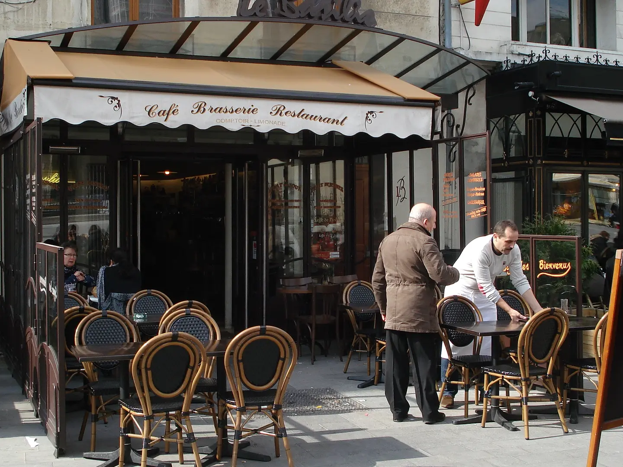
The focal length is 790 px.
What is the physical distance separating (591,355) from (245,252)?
4377 millimetres

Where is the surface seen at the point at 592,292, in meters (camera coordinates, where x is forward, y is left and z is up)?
(10.49, -3.66, -0.76)

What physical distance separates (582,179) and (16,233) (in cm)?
837

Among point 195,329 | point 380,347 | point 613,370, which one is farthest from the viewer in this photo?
point 380,347

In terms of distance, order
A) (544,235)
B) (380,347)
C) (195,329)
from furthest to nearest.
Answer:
1. (544,235)
2. (380,347)
3. (195,329)

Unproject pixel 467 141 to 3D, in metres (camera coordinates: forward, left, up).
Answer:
(11.75, -2.29, 1.35)

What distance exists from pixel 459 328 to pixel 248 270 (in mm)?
4296

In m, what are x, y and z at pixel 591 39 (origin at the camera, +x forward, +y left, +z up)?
(12.95, -4.50, 3.13)

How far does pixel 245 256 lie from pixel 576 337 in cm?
457

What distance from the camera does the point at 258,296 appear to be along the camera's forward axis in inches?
403

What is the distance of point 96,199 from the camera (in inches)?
375

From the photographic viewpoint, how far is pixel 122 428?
523 centimetres

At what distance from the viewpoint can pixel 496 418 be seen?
22.0ft

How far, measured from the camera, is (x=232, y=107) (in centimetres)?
746

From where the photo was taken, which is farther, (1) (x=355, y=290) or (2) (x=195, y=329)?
(1) (x=355, y=290)

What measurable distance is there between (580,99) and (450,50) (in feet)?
10.2

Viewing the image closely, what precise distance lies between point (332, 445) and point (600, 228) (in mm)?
7947

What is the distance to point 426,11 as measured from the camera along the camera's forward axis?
11.4 m

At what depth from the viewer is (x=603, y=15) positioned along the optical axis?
13.0 m

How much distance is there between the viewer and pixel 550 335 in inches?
260

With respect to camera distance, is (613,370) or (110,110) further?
(110,110)

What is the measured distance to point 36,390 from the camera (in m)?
6.46
